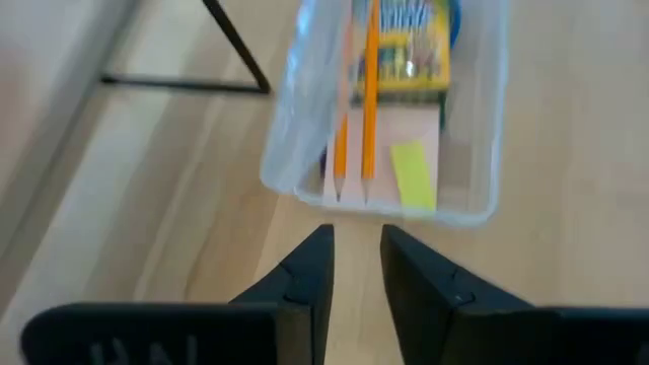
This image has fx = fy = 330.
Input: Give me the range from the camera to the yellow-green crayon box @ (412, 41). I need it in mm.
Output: about 226 millimeters
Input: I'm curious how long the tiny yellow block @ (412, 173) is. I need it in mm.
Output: about 48 millimeters
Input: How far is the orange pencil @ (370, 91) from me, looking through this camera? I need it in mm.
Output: about 226 millimeters
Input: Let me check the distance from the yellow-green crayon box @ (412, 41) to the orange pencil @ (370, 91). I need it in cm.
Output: about 4.6 centimeters
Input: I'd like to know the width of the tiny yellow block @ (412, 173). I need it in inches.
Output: about 0.9 inches
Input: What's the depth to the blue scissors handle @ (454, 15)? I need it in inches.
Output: about 9.4 inches
